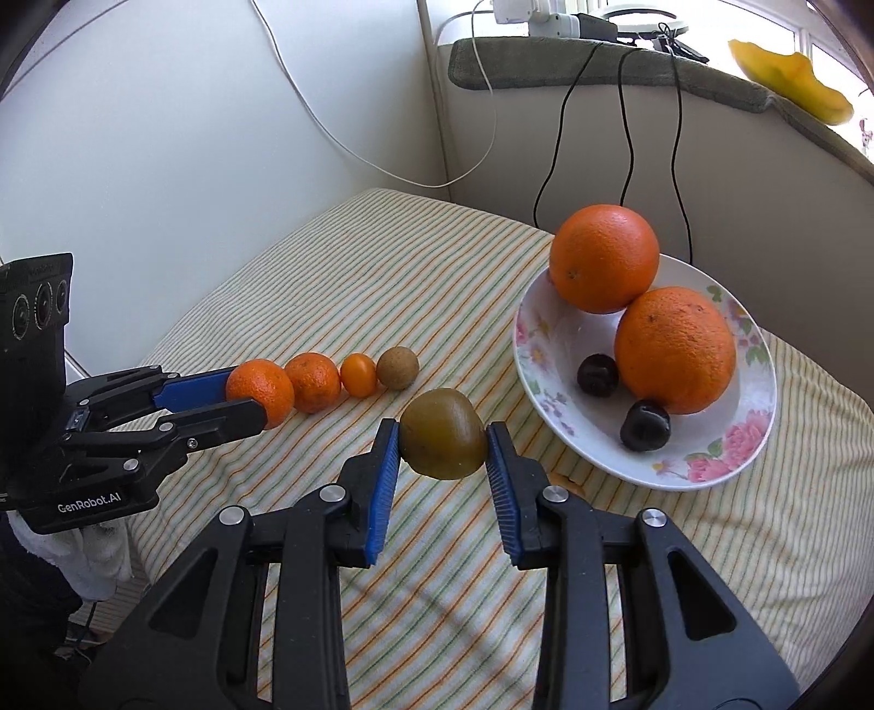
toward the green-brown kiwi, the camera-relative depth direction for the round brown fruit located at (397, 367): closer
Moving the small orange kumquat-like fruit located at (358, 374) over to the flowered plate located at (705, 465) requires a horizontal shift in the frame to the right.
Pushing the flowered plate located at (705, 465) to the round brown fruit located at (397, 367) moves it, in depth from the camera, farther
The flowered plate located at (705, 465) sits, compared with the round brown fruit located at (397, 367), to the right in the photo.
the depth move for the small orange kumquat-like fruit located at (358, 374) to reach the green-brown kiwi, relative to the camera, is closer
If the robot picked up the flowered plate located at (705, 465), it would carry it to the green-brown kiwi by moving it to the left in the frame.
